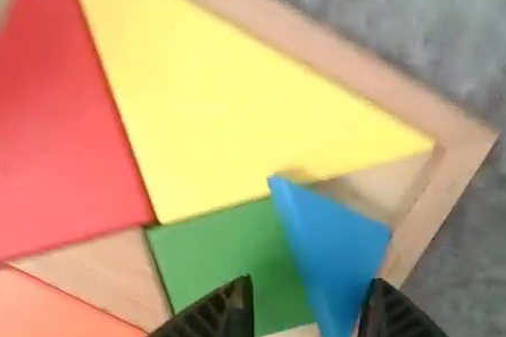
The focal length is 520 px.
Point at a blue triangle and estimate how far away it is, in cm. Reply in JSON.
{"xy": [333, 248], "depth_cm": 12.5}
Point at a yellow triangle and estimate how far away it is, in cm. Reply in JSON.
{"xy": [218, 133], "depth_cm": 12.4}
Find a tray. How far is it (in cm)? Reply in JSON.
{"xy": [456, 167], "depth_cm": 12.7}
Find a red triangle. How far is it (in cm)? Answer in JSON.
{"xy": [25, 157], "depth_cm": 12.4}
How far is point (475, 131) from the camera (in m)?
0.125
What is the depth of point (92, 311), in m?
0.132
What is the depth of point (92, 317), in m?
0.132
